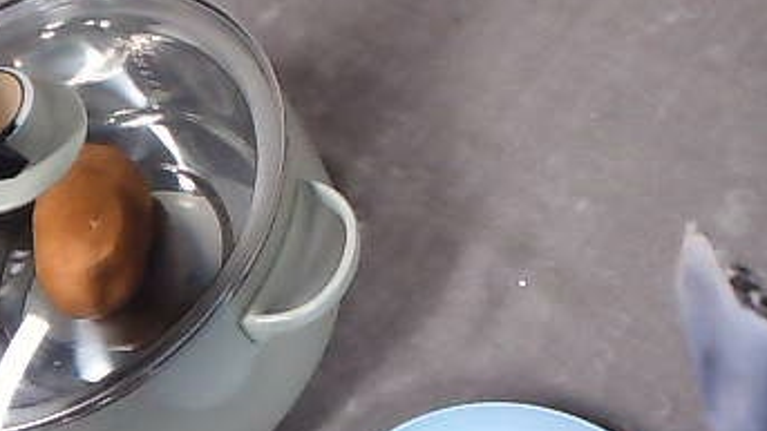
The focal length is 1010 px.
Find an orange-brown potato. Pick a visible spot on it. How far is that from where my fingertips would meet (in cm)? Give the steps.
Where the fingertips would meet: pixel (338, 280), depth ~ 13.4 cm
Orange-brown potato: pixel (95, 213), depth ~ 48.4 cm
Ahead = object depth - fingertip depth = 48.4 - 13.4 = 35.0 cm
Right of the fingertips ~ -11.7 cm
Down from the fingertips ~ 3.5 cm
Total distance = sqrt(ahead**2 + right**2 + down**2) = sqrt(35.0**2 + (-11.7)**2 + 3.5**2) = 37.1 cm
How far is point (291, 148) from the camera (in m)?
0.451
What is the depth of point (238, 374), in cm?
43.5
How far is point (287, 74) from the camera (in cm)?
64.0
